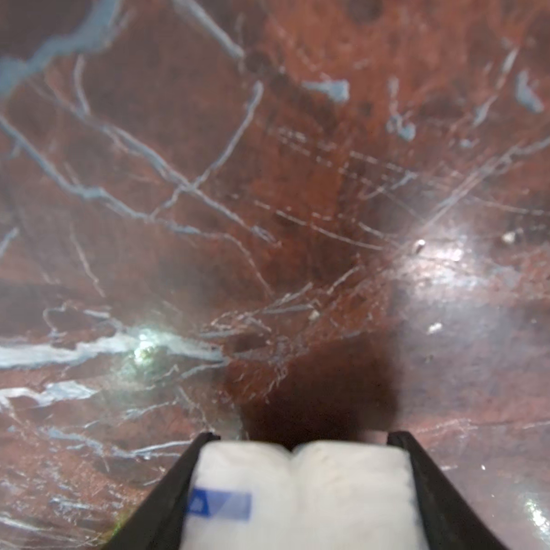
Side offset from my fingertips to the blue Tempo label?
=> 0.7 inches to the left
